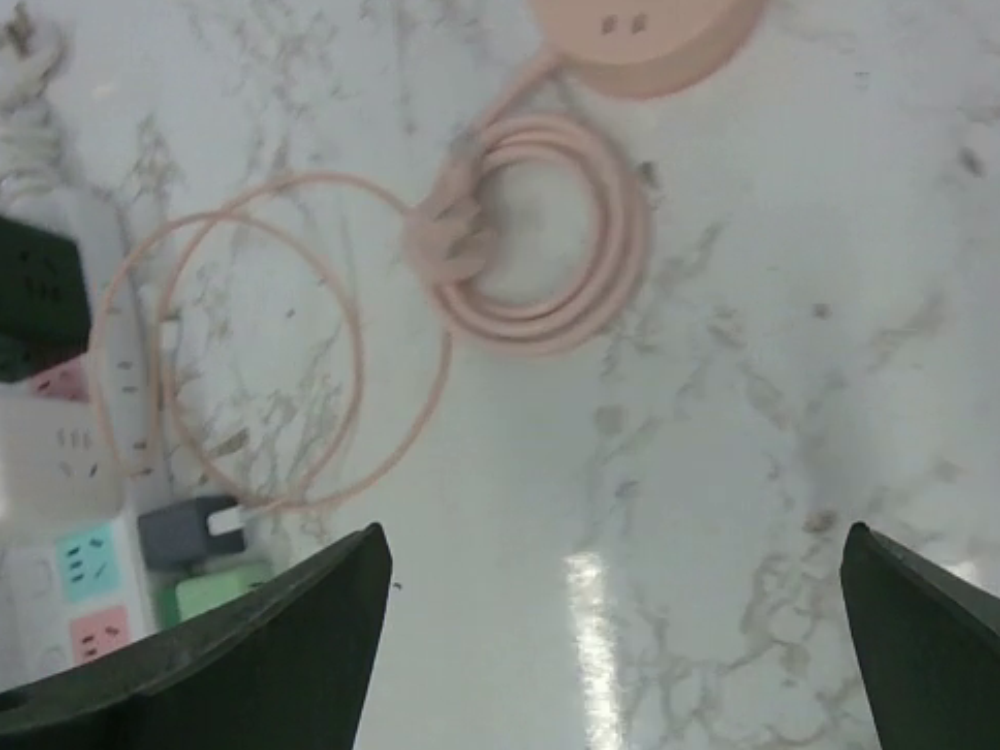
Query: From the camera's point of view, which way should the gripper move to get away from the free blue outlet, left or right?
Result: Right.
Query: If this photo were flipped top-to-bottom, on which side of centre would the black cube adapter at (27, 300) be: right or left?
Result: Left.
Query: Suppose the picture were reflected as in a mirror. Where would the black cube adapter sit relative to the gripper, right or left?
Result: Right.
Query: Suppose the image were accidentally flipped left-to-right. On which side of centre would the free blue outlet then be, right or left?
Result: Right.
